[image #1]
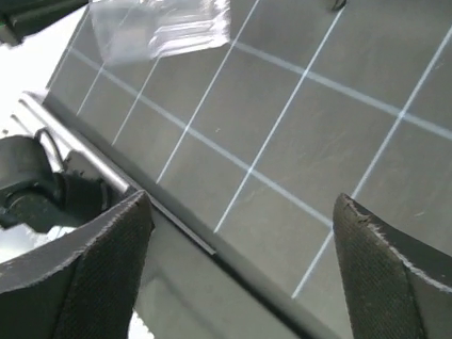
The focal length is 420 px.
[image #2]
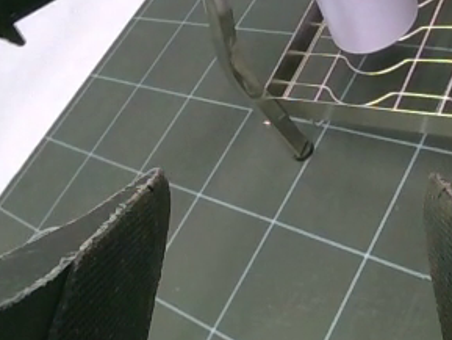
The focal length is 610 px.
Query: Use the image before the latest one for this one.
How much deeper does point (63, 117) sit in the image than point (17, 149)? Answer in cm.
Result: 20.6 centimeters
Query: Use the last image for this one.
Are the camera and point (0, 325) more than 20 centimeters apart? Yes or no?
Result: No
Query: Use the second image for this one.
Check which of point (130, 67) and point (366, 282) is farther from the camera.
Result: Point (130, 67)
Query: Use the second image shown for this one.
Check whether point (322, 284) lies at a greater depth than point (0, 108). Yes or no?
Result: No
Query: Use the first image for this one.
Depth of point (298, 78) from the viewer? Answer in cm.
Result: 39.9 centimeters
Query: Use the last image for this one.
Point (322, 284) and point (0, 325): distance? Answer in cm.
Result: 45.4 centimeters
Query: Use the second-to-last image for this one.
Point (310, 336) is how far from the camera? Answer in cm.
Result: 34.5 centimeters
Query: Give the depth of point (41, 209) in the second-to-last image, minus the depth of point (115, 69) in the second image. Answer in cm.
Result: -44.3 centimeters
